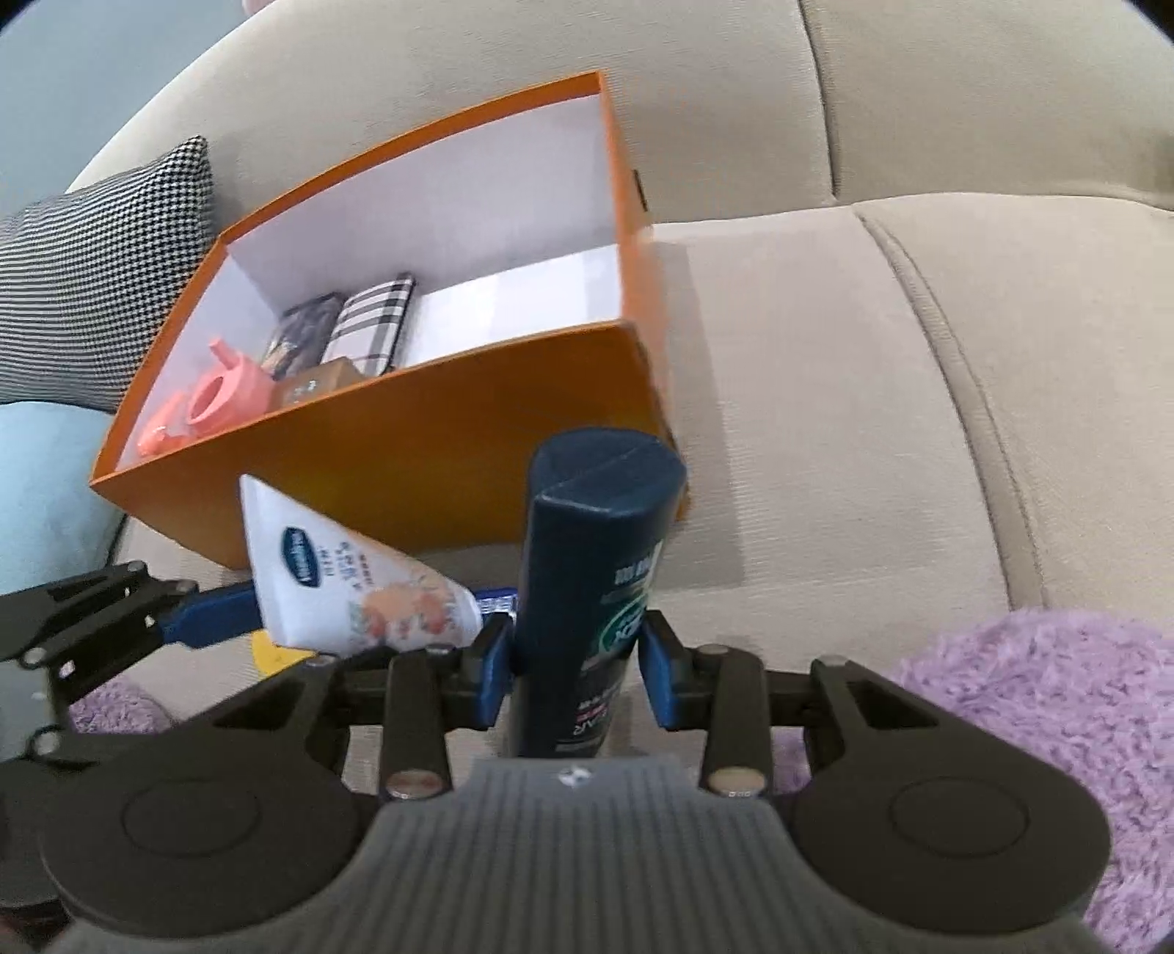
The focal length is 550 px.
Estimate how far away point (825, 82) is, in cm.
26.3
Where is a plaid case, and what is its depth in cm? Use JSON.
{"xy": [374, 323], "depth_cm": 30.5}
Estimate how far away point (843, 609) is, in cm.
17.5
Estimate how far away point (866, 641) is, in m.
0.17
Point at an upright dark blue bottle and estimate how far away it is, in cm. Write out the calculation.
Location: (594, 579)
Edges: (520, 588), (647, 600)
Apparent size = sqrt((647 - 520)^2 + (600 - 588)^2) = 128 px
Real size: about 2.3 cm
Depth = focal length * real size / apparent size = 550 * 2.3 / 128 = 9.9 cm
